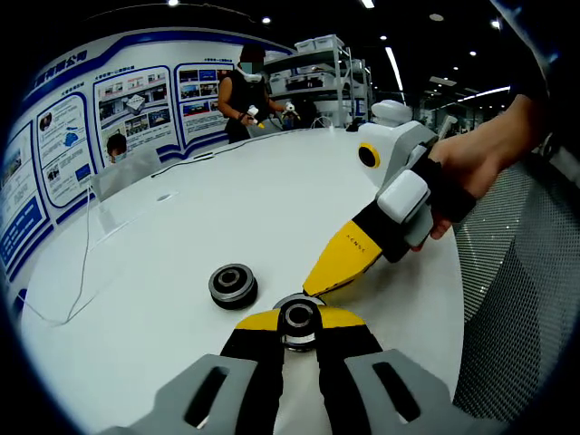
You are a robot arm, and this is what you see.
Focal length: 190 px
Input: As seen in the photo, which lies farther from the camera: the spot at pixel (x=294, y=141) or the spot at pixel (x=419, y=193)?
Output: the spot at pixel (x=294, y=141)
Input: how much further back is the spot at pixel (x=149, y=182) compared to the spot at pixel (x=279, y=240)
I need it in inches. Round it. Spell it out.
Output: sixteen inches
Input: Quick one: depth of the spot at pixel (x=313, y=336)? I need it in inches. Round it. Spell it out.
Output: four inches
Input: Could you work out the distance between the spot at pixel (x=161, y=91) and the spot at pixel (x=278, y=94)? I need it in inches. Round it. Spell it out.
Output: sixty inches
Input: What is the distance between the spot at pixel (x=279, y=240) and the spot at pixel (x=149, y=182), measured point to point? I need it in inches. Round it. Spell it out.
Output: twenty-nine inches
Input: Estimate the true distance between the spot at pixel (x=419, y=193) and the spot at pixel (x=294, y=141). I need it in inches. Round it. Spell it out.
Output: thirty-six inches
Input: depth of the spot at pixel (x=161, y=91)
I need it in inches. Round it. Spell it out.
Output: fifty-three inches
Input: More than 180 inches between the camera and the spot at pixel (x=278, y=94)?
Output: no
